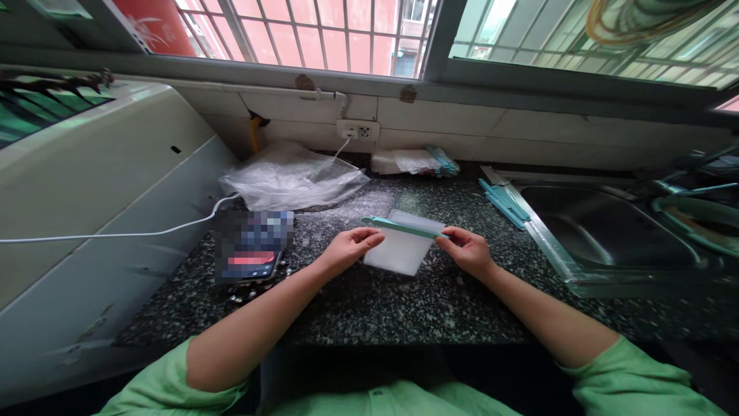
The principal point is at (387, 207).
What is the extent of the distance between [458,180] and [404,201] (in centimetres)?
21.0

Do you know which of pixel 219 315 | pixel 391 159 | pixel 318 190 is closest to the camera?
pixel 219 315

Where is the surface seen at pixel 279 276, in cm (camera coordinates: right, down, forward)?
(-17.6, 15.0, 29.8)

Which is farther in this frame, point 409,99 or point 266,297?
point 409,99

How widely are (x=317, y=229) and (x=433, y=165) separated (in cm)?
35.4

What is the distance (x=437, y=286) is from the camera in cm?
30.5

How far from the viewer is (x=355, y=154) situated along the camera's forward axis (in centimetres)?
58.9

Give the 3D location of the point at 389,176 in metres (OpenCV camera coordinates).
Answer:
(0.009, -0.116, 0.513)

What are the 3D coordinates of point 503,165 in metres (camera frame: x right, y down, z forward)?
(0.395, -0.189, 0.614)

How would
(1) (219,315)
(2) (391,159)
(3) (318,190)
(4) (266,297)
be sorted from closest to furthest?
(4) (266,297)
(1) (219,315)
(3) (318,190)
(2) (391,159)

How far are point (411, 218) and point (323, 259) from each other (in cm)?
14.5

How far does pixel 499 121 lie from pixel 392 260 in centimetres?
56.4

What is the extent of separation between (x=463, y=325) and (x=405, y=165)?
438 millimetres

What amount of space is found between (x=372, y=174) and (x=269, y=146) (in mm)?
317

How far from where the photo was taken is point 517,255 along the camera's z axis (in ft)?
1.200

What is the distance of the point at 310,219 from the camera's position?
0.386 m

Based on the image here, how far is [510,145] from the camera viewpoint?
564 mm

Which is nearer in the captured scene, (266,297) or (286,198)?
(266,297)

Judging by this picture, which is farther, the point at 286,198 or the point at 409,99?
the point at 409,99

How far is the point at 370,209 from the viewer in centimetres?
42.0

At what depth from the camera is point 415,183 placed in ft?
1.663

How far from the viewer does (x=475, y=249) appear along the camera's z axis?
0.272 metres

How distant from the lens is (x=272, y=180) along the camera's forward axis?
1.448ft
